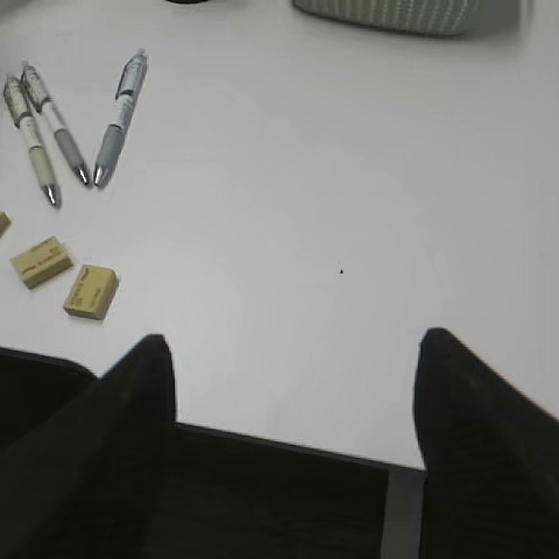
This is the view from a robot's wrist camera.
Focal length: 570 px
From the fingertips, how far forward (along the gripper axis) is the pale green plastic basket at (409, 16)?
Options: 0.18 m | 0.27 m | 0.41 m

0.41 m

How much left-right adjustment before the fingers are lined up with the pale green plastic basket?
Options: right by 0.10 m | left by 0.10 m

right by 0.10 m

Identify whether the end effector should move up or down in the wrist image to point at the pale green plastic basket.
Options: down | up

up

